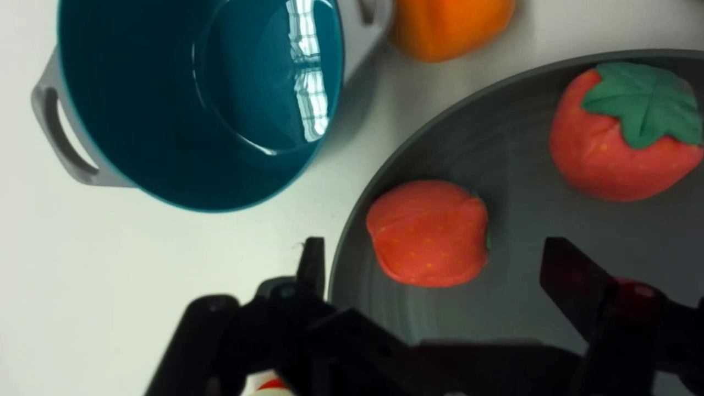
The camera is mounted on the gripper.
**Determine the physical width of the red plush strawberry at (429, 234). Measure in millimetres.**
49

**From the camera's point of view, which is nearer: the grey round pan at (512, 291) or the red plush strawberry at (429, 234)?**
red plush strawberry

